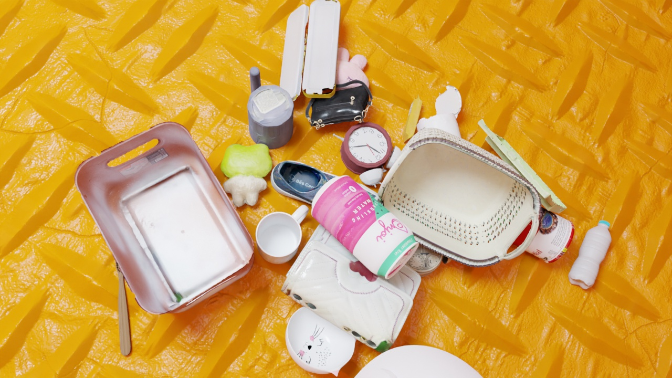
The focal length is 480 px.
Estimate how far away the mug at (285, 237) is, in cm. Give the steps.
Edges: (279, 211), (279, 264)
Physical size parallel to the image plane ~ 8.9 cm
Size in pixels = 264 - 211 = 53 px
Distance from the camera = focal length * physical size / size in pixels = 480 * 8.9 / 53 = 80.6 cm
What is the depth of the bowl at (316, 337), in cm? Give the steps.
Edges: (287, 324), (348, 361)
Physical size parallel to the image plane ~ 11.7 cm
Size in pixels = sqrt((348 - 287)**2 + (361 - 324)**2) = 71 px
Distance from the camera = focal length * physical size / size in pixels = 480 * 11.7 / 71 = 79.1 cm
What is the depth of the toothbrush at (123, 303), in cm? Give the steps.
Edges: (117, 263), (124, 356)
Physical size parallel to the image plane ~ 15.4 cm
Size in pixels = sqrt((124 - 117)**2 + (356 - 263)**2) = 93 px
Distance from the camera = focal length * physical size / size in pixels = 480 * 15.4 / 93 = 79.5 cm
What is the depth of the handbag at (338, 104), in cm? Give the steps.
Edges: (305, 109), (372, 99)
Physical size parallel to the image plane ~ 12.4 cm
Size in pixels = sqrt((372 - 305)**2 + (109 - 99)**2) = 68 px
Distance from the camera = focal length * physical size / size in pixels = 480 * 12.4 / 68 = 87.5 cm
